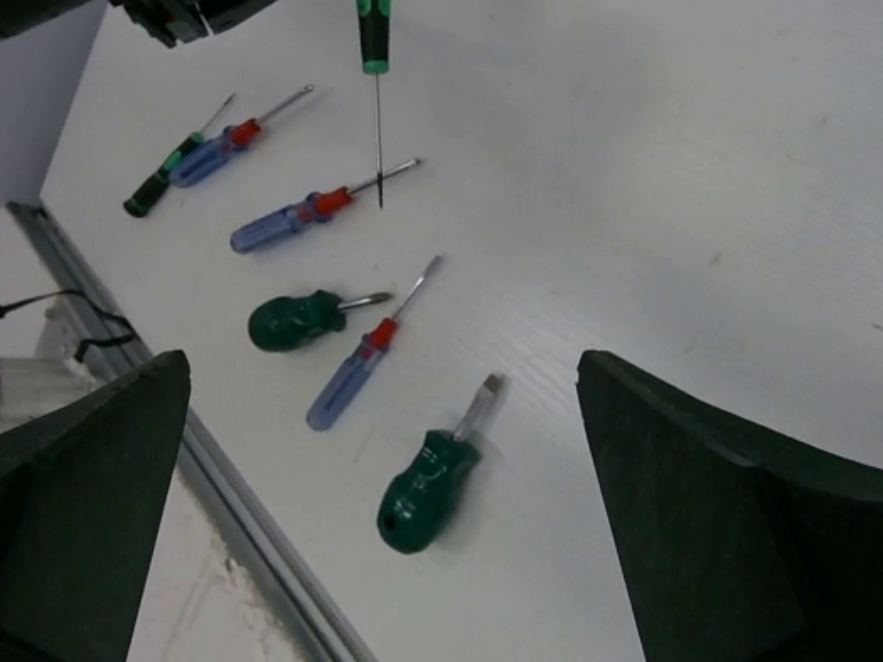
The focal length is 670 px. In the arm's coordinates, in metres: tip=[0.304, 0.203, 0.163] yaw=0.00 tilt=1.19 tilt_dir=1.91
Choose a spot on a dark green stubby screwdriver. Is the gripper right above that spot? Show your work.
Dark green stubby screwdriver: at (285, 324)
Spot straight below the gripper: (648, 383)
Error right in the image ≈ -0.196 m
Error up in the image ≈ 0.041 m
Image right, in the arm's axes = (cos(yaw), sin(yaw)) = (cos(0.00), sin(0.00)) = (1.000, 0.000)
Image up, in the arm's axes = (-sin(yaw), cos(yaw)) = (0.000, 1.000)
Move = error right * image right + error up * image up = -0.196 * (1.000, 0.000) + 0.041 * (0.000, 1.000) = (-0.196, 0.041) m
Goal = tip + move = (0.304, 0.203) + (-0.196, 0.041) = (0.108, 0.244) m
Length of the move = sqrt((-0.196)^2 + 0.041^2) = 0.200 m
Lined up (within 0.02 m)? 0.200 >= 0.02, so no
